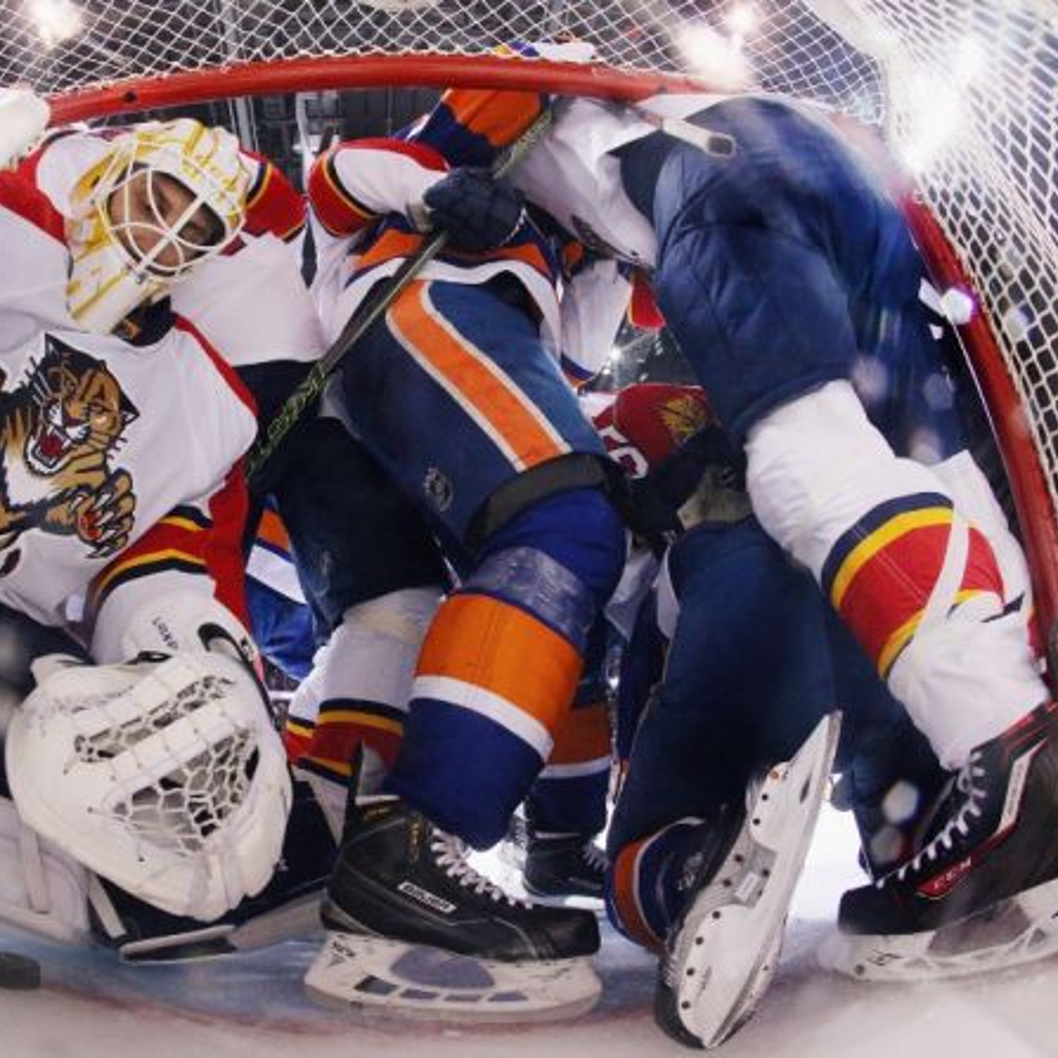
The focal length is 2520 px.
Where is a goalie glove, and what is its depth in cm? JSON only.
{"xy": [157, 763], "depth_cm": 265.5}
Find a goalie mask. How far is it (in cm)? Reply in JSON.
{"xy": [150, 216], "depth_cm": 277.1}
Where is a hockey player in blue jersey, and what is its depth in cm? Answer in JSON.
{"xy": [498, 540], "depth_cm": 288.3}
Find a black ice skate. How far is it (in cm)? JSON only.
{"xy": [443, 931], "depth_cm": 280.4}
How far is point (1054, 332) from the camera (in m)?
2.837
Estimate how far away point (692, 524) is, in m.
2.875
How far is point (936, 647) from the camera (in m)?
2.664
